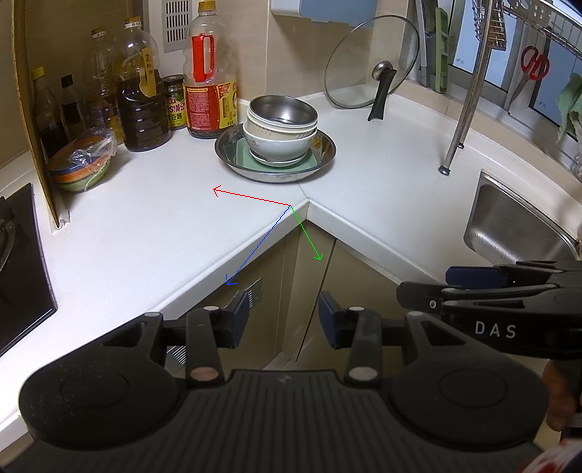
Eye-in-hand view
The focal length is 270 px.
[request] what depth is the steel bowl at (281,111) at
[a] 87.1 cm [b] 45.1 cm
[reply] [b] 45.1 cm
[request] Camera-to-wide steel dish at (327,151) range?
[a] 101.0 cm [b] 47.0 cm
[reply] [b] 47.0 cm
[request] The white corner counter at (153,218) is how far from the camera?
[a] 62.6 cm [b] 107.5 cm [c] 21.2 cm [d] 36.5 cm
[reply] [d] 36.5 cm
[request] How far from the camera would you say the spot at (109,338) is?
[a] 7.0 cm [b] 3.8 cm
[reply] [a] 7.0 cm
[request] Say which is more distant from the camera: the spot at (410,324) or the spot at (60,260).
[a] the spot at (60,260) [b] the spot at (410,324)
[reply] [a] the spot at (60,260)
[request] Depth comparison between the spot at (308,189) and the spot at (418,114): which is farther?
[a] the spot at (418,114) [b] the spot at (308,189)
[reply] [a] the spot at (418,114)
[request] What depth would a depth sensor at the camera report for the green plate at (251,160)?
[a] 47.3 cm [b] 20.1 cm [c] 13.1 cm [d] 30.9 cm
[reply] [a] 47.3 cm
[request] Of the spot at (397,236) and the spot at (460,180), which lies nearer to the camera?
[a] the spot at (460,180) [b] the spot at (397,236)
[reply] [b] the spot at (397,236)
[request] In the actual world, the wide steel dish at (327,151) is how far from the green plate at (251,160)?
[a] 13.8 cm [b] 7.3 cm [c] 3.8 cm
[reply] [a] 13.8 cm
